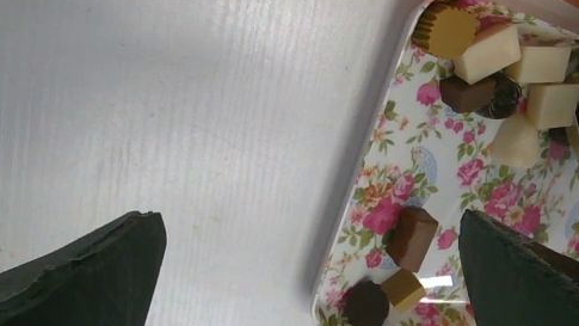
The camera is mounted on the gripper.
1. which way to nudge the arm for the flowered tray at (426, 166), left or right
right
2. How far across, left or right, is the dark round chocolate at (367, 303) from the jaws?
right 3.5 cm
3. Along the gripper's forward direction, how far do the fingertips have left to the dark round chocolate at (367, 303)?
5.3 cm
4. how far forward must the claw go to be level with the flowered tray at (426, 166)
11.4 cm
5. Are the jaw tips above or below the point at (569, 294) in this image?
above
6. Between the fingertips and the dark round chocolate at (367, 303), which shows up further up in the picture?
the fingertips
